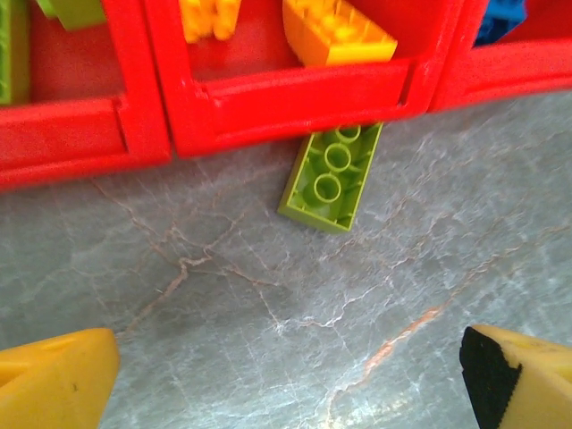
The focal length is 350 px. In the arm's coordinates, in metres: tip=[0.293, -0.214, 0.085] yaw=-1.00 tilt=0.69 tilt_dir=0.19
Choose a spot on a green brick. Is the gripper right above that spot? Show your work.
Green brick: at (76, 13)
Where the gripper would land: (241, 317)
Error right in the image ≈ -0.078 m
Error up in the image ≈ 0.136 m
Image right, in the arm's axes = (cos(yaw), sin(yaw)) = (cos(-1.00), sin(-1.00)) = (0.540, -0.841)
Image up, in the arm's axes = (-sin(yaw), cos(yaw)) = (0.841, 0.540)
Move = error right × image right + error up × image up = -0.078 × (0.540, -0.841) + 0.136 × (0.841, 0.540) = (0.072, 0.139) m
Target = tip + move = (0.293, -0.214) + (0.072, 0.139) = (0.365, -0.075) m
Distance to move = √(0.072² + 0.139²) = 0.157 m
Lined up (within 0.02 m)? 0.157 ≥ 0.02, so no
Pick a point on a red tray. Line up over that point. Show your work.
Red tray: at (241, 91)
Where the gripper would land: (241, 317)
Error right in the image ≈ -0.009 m
Error up in the image ≈ 0.086 m
Image right, in the arm's axes = (cos(yaw), sin(yaw)) = (cos(-1.00), sin(-1.00)) = (0.540, -0.841)
Image up, in the arm's axes = (-sin(yaw), cos(yaw)) = (0.841, 0.540)
Move = error right × image right + error up × image up = -0.009 × (0.540, -0.841) + 0.086 × (0.841, 0.540) = (0.067, 0.054) m
Target = tip + move = (0.293, -0.214) + (0.067, 0.054) = (0.360, -0.160) m
Distance to move = √(0.067² + 0.054²) = 0.086 m
Lined up to begin with (within 0.02 m)? 0.086 ≥ 0.02, so no
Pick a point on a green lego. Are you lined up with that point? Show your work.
Green lego: at (320, 198)
Where the gripper would land: (241, 317)
Error right in the image ≈ 0.030 m
Error up in the image ≈ 0.053 m
Image right, in the arm's axes = (cos(yaw), sin(yaw)) = (cos(-1.00), sin(-1.00)) = (0.540, -0.841)
Image up, in the arm's axes = (-sin(yaw), cos(yaw)) = (0.841, 0.540)
Move = error right × image right + error up × image up = 0.030 × (0.540, -0.841) + 0.053 × (0.841, 0.540) = (0.061, 0.003) m
Target = tip + move = (0.293, -0.214) + (0.061, 0.003) = (0.354, -0.211) m
Distance to move = √(0.061² + 0.003²) = 0.061 m
Lined up (within 0.02 m)? 0.061 ≥ 0.02, so no
